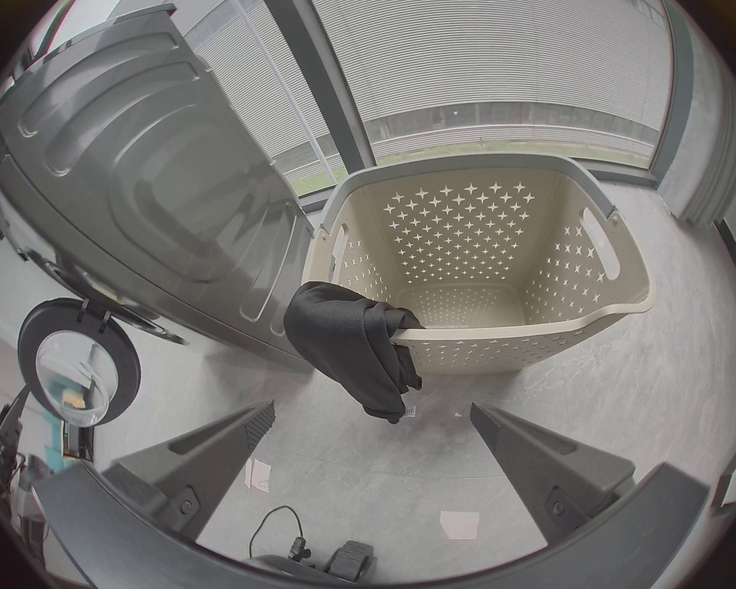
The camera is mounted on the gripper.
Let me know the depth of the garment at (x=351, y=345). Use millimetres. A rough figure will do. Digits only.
182
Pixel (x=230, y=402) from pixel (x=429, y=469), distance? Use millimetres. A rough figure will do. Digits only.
629
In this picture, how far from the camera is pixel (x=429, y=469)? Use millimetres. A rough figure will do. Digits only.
352
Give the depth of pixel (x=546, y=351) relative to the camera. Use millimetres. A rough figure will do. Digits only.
229
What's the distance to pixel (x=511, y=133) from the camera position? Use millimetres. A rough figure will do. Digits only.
577
